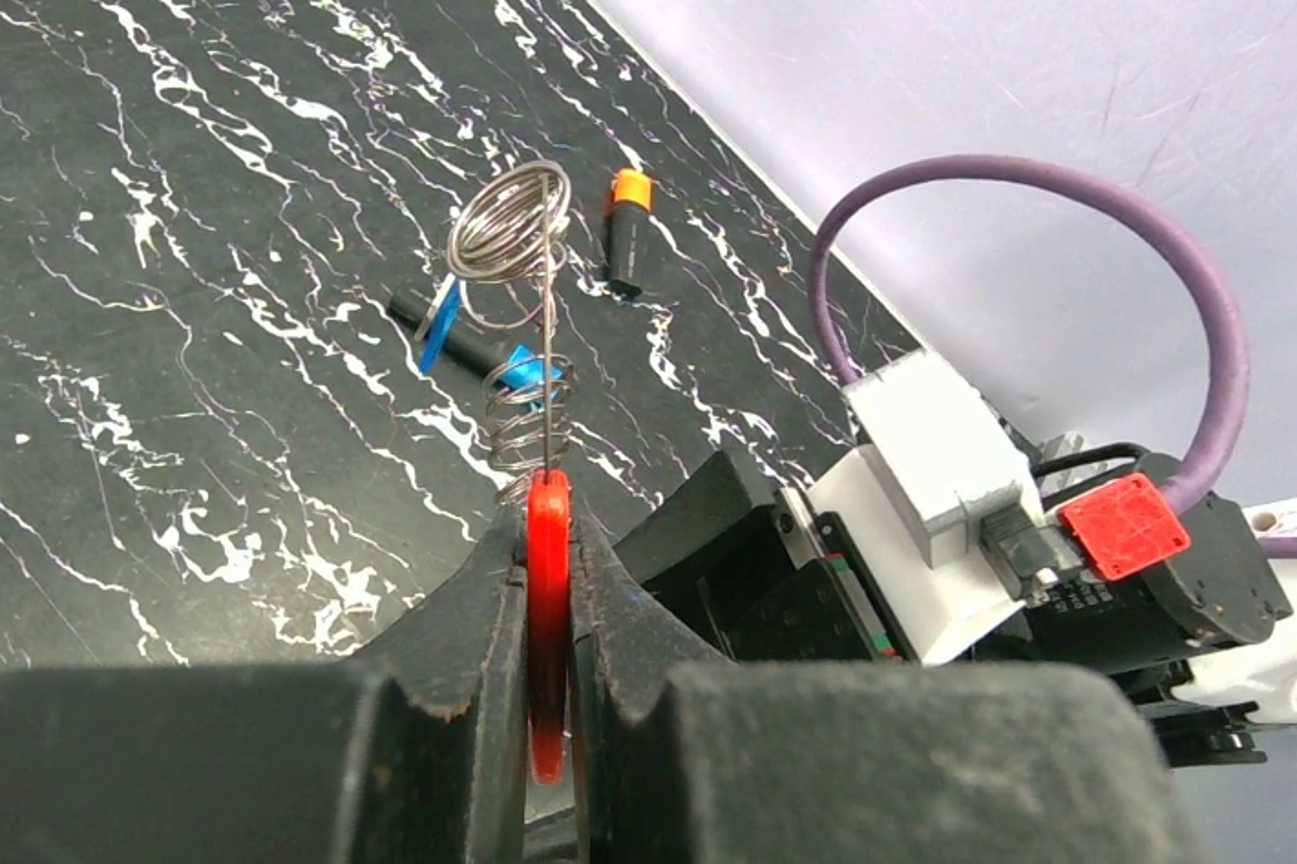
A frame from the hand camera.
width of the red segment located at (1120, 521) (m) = 0.020
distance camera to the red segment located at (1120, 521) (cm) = 17.2
